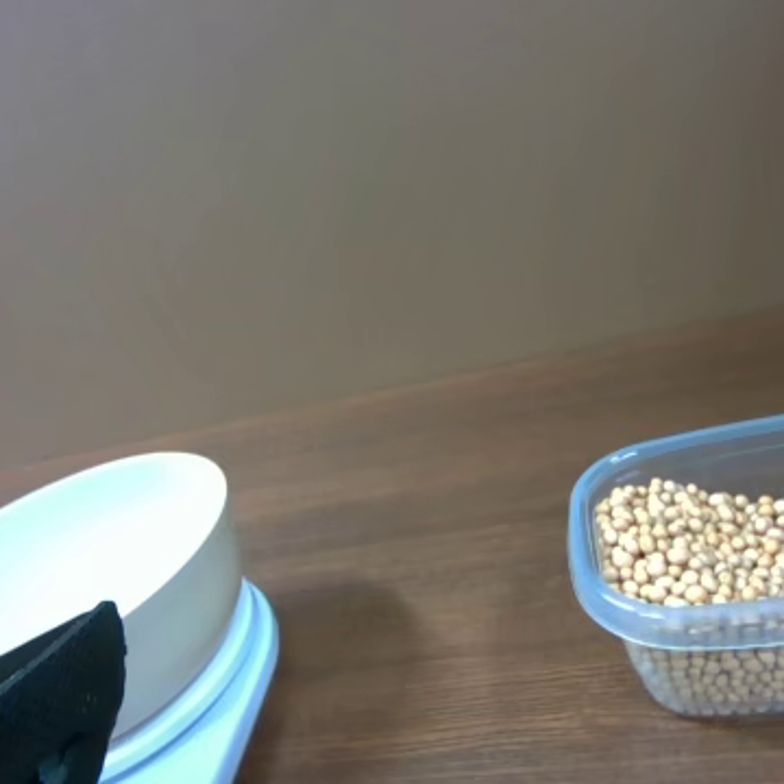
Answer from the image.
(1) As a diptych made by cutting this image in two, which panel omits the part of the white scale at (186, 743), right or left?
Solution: right
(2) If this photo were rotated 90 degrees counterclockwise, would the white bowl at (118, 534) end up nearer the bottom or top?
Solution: bottom
